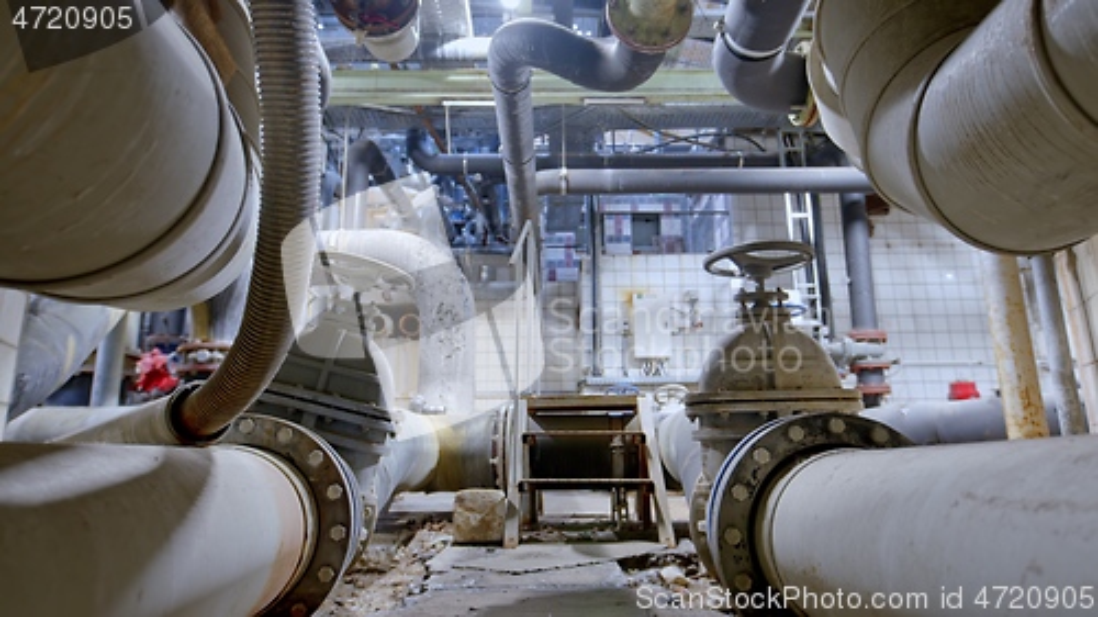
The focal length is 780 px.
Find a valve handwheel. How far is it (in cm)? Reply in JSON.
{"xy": [758, 260], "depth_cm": 316.5}
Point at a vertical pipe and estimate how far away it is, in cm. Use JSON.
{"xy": [1013, 348], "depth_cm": 423.0}
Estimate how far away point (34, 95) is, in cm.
141.7
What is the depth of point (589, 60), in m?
4.52
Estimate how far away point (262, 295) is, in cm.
189.2
